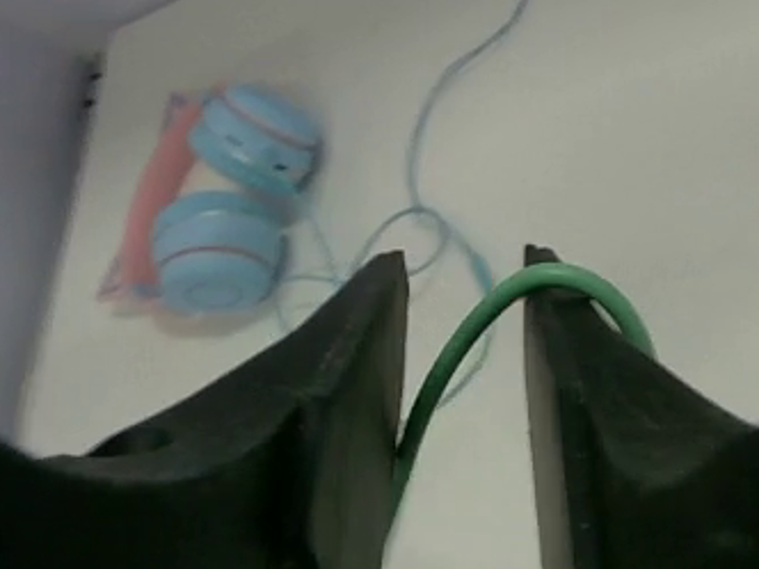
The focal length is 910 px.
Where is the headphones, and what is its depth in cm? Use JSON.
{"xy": [220, 247], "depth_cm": 54.7}
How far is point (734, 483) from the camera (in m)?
0.04
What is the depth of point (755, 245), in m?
0.42
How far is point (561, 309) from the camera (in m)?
0.11
